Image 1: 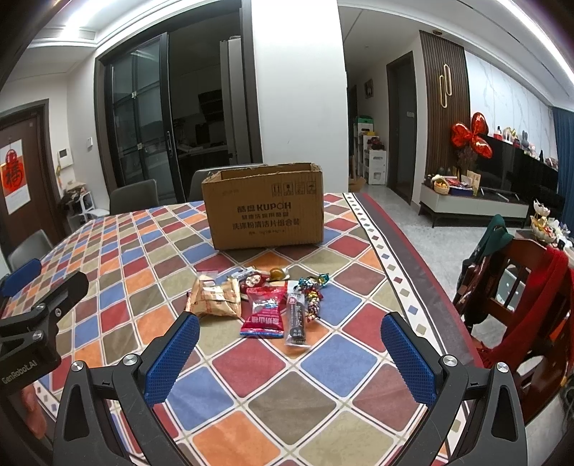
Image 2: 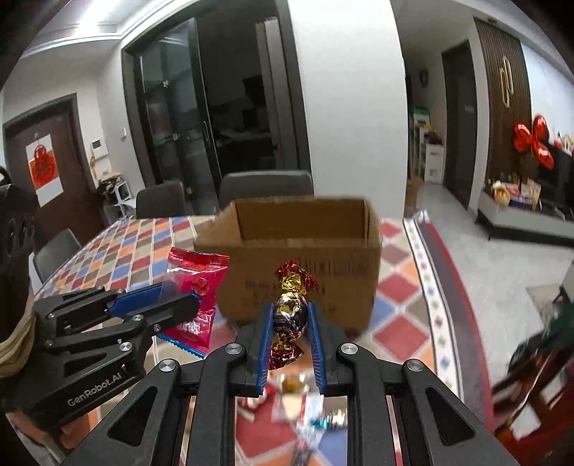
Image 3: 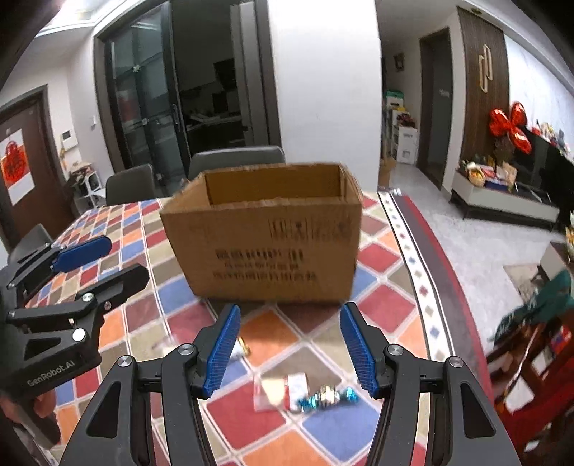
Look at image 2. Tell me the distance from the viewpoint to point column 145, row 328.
around 8.5 cm
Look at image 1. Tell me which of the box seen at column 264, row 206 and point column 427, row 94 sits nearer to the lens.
the box seen at column 264, row 206
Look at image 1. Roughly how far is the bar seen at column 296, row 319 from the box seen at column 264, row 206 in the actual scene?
around 22.2 cm
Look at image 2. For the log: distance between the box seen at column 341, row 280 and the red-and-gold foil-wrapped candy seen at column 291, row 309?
around 14.4 cm
